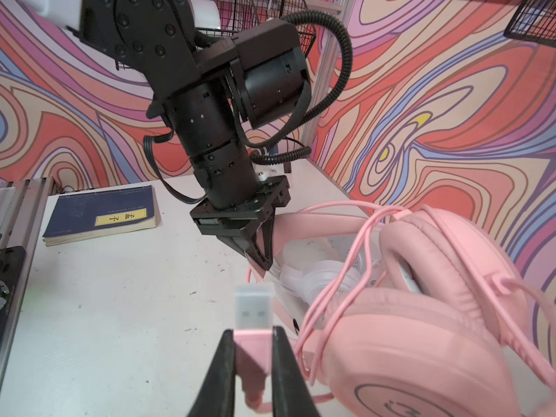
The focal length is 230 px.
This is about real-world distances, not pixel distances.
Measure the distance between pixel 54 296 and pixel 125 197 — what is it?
0.220m

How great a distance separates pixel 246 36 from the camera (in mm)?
172

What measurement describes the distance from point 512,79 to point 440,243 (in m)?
0.431

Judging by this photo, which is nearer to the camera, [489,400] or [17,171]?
[489,400]

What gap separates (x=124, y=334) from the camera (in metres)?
0.312

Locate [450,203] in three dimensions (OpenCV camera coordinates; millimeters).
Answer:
(352, -10, 524)

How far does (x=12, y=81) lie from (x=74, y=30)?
1.561ft

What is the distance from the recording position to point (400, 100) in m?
0.573

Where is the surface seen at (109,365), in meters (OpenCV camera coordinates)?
(-0.219, 0.192, 0.282)

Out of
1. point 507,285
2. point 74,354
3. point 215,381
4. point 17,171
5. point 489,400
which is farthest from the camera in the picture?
point 17,171

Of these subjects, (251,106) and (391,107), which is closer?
(251,106)

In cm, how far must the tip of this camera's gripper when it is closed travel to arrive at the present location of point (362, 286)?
10.0

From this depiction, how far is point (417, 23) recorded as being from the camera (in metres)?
0.518

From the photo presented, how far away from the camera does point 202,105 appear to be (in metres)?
0.186

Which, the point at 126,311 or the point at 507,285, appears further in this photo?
the point at 126,311

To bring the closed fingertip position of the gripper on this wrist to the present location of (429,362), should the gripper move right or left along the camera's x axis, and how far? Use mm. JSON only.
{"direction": "right", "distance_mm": 86}

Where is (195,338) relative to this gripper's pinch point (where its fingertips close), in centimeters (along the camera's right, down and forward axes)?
(-11.0, 12.8, 23.7)

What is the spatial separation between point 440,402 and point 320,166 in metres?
0.734

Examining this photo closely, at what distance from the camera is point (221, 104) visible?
197 mm

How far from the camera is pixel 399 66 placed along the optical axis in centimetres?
56.4

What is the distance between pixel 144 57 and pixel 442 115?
0.564 m

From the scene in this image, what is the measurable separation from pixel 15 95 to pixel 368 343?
0.679 metres

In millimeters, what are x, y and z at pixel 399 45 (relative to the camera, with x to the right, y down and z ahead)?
(268, -344, 555)

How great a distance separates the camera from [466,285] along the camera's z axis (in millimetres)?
159

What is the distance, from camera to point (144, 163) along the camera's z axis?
600 millimetres

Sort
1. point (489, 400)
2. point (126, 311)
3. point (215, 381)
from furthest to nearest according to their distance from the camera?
1. point (126, 311)
2. point (489, 400)
3. point (215, 381)

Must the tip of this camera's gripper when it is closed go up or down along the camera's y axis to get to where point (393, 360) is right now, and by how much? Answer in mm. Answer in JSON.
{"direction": "down", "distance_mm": 26}
